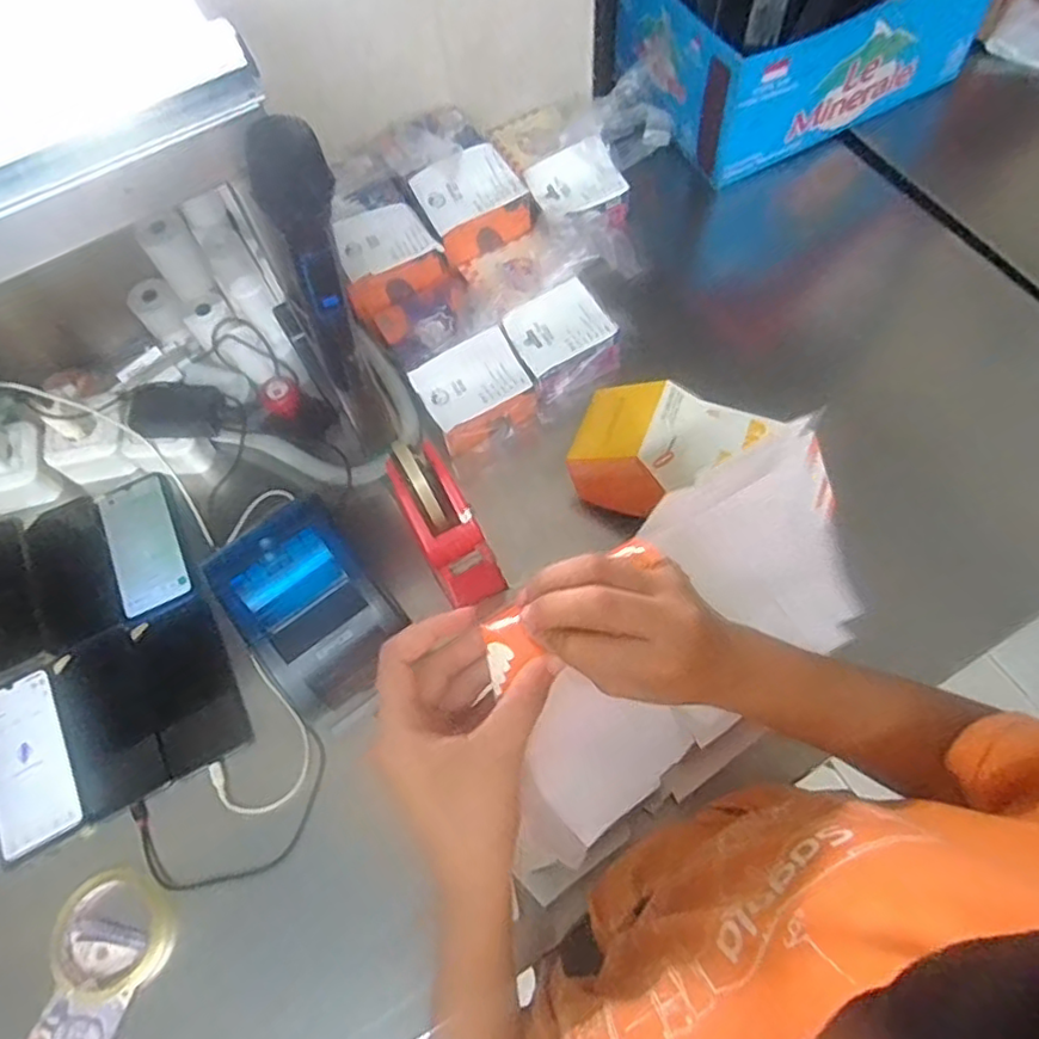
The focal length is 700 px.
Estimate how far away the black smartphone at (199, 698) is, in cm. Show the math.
Edge pixels: (167, 611), (216, 762)
Actual span parallel to the image plane ≈ 15.4 cm
Span in the image = √((216 - 167)² + (762 - 611)²) = 159 px
Distance from the camera = focal length · actual span / span in the image = 700 · 15.4 / 159 = 67.8 cm
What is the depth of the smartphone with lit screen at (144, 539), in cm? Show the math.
Edge pixels: (126, 484), (161, 609)
Actual span parallel to the image plane ≈ 13.8 cm
Span in the image = √((161 - 126)² + (609 - 484)²) = 130 px
Distance from the camera = focal length · actual span / span in the image = 700 · 13.8 / 130 = 74.3 cm
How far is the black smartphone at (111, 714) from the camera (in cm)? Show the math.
Edge pixels: (85, 643), (128, 806)
Actual span parallel to the image plane ≈ 16.1 cm
Span in the image = √((128 - 85)² + (806 - 643)²) = 169 px
Distance from the camera = focal length · actual span / span in the image = 700 · 16.1 / 169 = 66.7 cm
